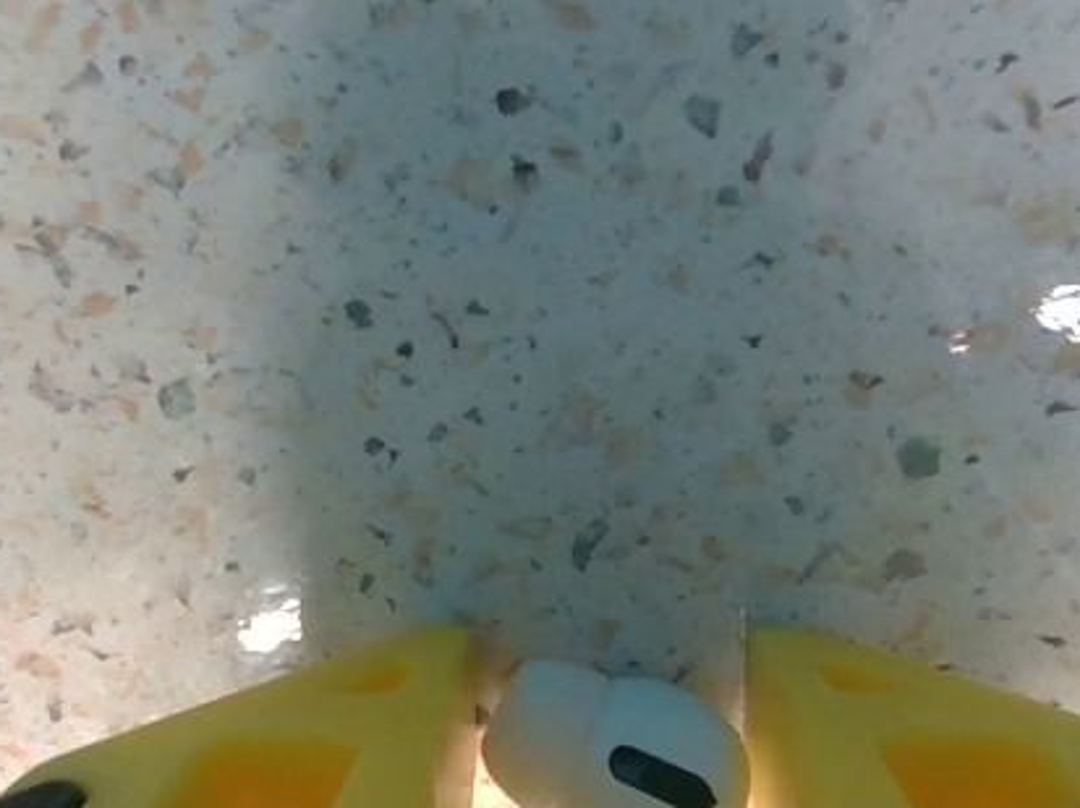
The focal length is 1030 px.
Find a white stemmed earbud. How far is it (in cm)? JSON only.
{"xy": [631, 762], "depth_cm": 8.1}
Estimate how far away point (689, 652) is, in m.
0.091
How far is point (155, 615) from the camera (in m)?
0.092
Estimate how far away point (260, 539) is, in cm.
8.9
